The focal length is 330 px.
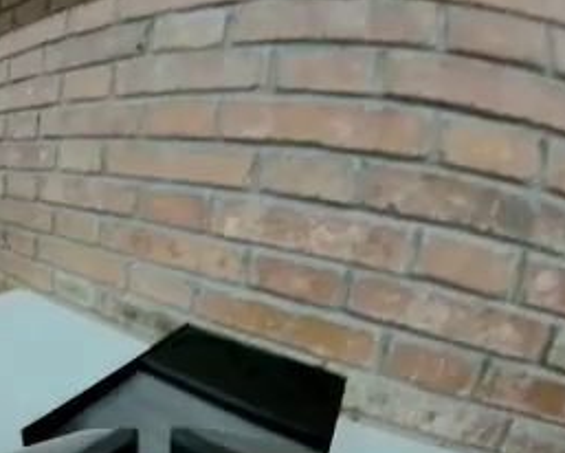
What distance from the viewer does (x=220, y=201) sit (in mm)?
410

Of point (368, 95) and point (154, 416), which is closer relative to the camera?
point (154, 416)

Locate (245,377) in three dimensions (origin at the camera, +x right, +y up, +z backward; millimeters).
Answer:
(-30, -146, -307)

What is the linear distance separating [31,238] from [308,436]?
0.571m

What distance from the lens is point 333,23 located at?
0.361 meters

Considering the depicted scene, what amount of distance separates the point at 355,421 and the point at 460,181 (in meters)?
0.296

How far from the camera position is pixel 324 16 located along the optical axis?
362mm

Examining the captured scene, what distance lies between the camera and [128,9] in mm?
410

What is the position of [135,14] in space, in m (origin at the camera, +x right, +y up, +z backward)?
(-0.186, 0.313, -0.409)

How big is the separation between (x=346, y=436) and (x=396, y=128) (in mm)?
339

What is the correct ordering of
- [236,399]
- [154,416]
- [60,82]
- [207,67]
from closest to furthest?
[154,416], [236,399], [207,67], [60,82]

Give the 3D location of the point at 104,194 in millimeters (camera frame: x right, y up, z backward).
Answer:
(-261, 54, -449)

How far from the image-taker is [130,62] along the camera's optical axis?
419mm

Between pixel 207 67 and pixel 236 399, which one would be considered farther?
pixel 207 67

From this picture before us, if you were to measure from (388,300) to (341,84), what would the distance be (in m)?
0.235

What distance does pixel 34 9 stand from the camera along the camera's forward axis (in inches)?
17.75

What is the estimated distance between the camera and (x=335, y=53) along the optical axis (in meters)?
0.365

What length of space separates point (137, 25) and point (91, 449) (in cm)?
51.4

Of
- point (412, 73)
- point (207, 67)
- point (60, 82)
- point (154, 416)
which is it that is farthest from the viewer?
point (60, 82)

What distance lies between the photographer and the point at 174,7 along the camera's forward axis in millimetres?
396

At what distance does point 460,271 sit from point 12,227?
2.408 feet

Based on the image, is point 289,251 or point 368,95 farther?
point 289,251

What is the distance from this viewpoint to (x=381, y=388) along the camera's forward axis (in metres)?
0.384
